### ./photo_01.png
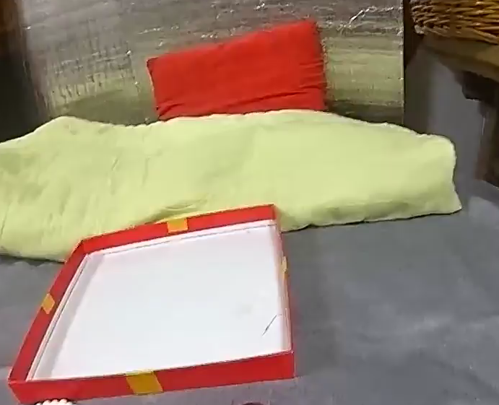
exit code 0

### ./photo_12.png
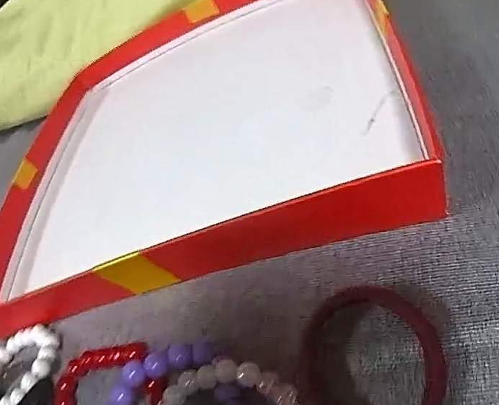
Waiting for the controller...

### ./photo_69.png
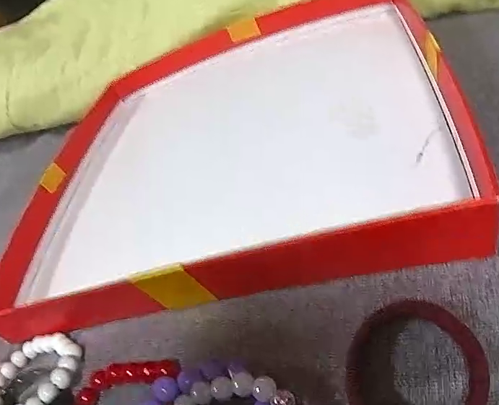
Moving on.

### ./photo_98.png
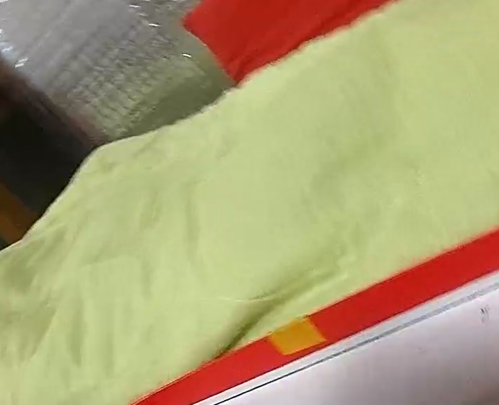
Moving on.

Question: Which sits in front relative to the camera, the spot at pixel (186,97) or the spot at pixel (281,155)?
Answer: the spot at pixel (281,155)

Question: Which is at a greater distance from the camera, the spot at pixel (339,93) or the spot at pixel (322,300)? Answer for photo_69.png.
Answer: the spot at pixel (339,93)

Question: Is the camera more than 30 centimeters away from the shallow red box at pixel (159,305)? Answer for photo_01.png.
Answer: yep

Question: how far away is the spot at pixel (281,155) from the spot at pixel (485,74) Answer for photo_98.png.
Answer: about 12.1 centimeters

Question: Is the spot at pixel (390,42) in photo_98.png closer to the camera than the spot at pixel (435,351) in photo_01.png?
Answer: yep

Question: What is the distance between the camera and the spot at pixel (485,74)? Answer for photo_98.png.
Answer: about 19.6 centimeters

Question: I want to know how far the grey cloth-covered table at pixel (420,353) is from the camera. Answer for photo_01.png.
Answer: about 34.7 centimeters

